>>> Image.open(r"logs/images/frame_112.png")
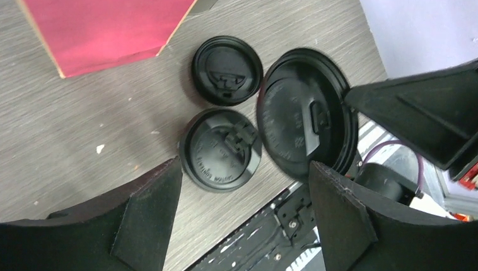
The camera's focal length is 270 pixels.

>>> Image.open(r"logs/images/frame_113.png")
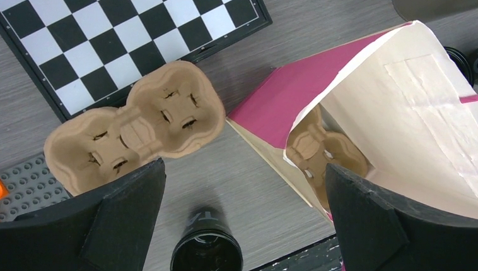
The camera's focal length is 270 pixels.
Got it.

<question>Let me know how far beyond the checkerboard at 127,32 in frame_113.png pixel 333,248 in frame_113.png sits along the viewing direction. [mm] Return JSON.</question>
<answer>{"estimate_mm": 116}</answer>
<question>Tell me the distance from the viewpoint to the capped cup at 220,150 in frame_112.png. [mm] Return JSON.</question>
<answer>{"estimate_mm": 278}</answer>
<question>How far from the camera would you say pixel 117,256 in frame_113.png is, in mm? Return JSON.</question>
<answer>{"estimate_mm": 97}</answer>
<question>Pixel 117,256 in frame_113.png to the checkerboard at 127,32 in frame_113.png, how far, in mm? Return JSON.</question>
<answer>{"estimate_mm": 332}</answer>
